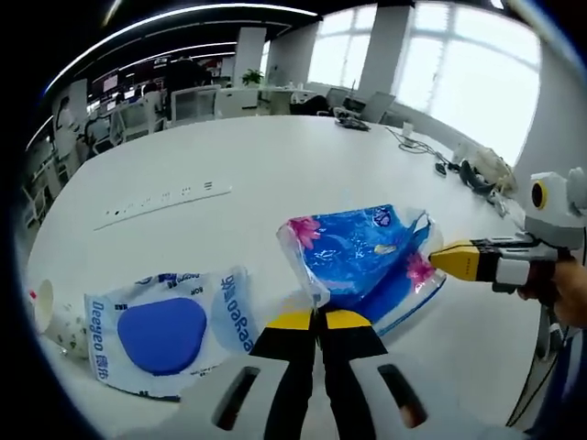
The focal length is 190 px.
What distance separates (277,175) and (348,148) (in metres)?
0.296

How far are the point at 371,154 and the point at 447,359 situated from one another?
21.74 inches

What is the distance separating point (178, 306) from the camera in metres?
0.141

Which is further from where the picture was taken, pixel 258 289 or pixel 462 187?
pixel 462 187

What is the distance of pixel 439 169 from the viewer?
59.1 centimetres

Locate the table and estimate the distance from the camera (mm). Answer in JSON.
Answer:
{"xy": [274, 165], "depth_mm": 390}

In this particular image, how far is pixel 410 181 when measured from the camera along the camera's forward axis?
453 millimetres

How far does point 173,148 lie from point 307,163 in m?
0.402

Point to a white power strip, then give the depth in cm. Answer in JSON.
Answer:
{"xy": [163, 203], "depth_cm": 25.5}

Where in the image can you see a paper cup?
(49, 320)

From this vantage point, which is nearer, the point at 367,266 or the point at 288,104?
the point at 367,266

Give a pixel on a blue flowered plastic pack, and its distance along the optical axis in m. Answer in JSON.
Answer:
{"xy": [362, 257], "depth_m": 0.140}

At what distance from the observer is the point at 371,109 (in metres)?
1.590

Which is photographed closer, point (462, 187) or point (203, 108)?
point (462, 187)

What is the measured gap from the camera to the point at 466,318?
181mm

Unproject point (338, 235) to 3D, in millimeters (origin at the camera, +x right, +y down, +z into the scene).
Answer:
(20, 7, 151)

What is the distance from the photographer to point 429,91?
1.471 m

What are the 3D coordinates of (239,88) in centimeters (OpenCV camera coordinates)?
(-112.7, -211.7, 226.6)

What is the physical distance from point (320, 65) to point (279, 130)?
12.059 ft

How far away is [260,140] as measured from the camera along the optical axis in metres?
0.496

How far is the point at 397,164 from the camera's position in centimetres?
53.1
